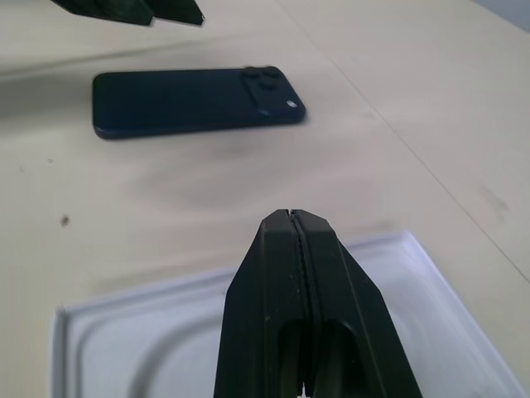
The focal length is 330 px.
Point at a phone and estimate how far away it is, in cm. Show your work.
Position in the image: (124, 111)
Edges: (93, 106), (299, 98)
Size in the image = √((299 − 93)² + (106 − 98)²) = 206 px
Physical size ≈ 15.7 cm
Depth = focal length × physical size / size in the image = 330 × 15.7 / 206 = 25.2 cm
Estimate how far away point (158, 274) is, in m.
0.17
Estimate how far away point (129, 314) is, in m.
0.15
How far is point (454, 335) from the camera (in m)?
0.17
